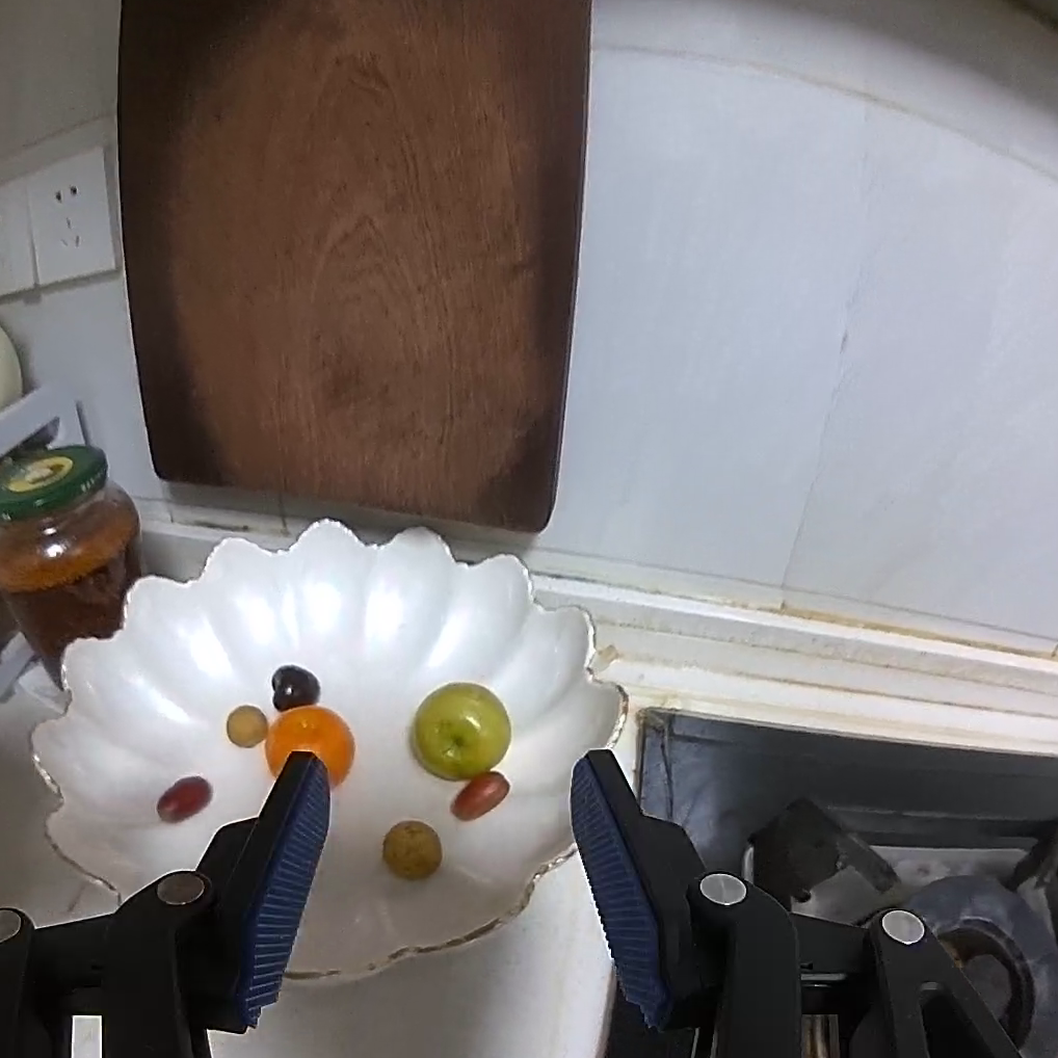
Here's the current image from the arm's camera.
> Reply with right or left: which side of the red grape located at (184,799) is the black gas stove located at (961,877) on in the image?
right
> Compared to the black gas stove located at (961,877), is the white scalloped bowl located at (359,597) down or up on screen?
up
> Considering only width, is the green apple located at (459,732) too wide to pass between fingers opened to 63 millimetres?
no
> To get to the green apple located at (459,732) in this view, which way must the black gas stove located at (961,877) slide, left or right?
left
> I need the white scalloped bowl located at (359,597) at the black gas stove located at (961,877). Do I move it left or right in the picture?
right
> With the camera as the reference point, is the white scalloped bowl located at (359,597) farther or closer than the black gas stove located at (961,877)?
farther
